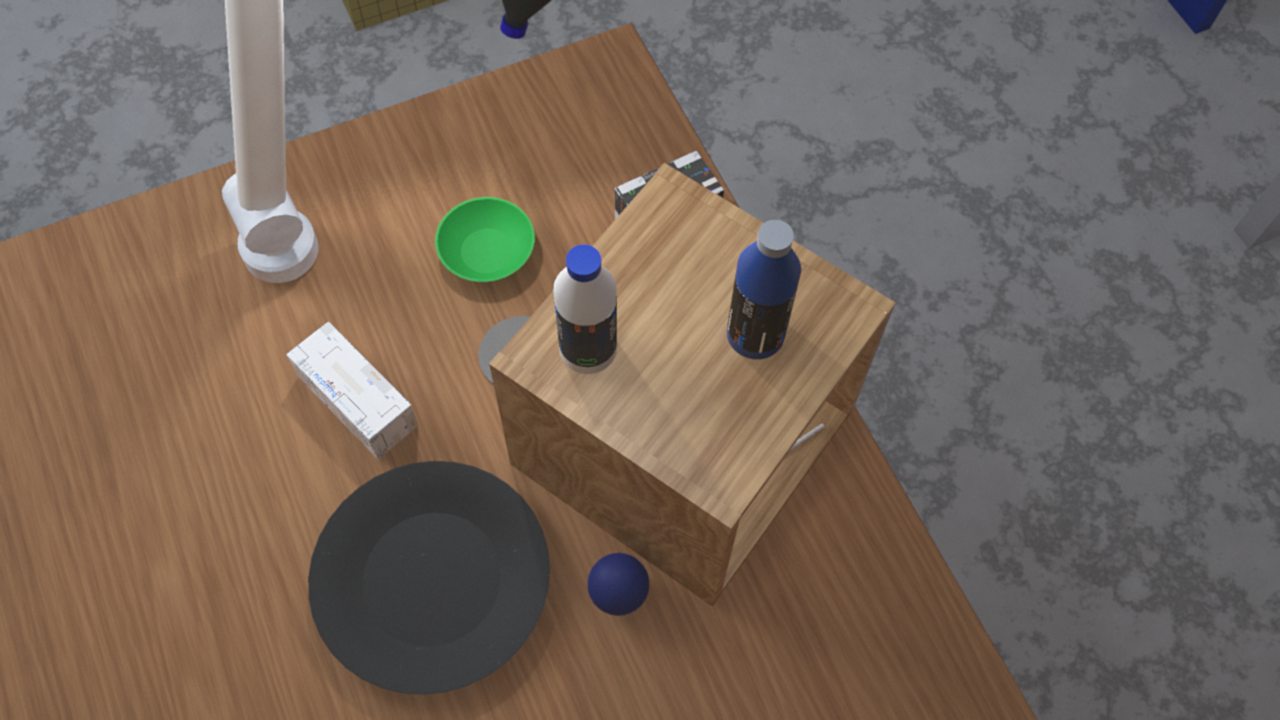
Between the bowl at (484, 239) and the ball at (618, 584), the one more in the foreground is the ball.
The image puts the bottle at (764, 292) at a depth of 1.12 m.
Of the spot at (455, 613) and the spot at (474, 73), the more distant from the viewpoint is the spot at (474, 73).
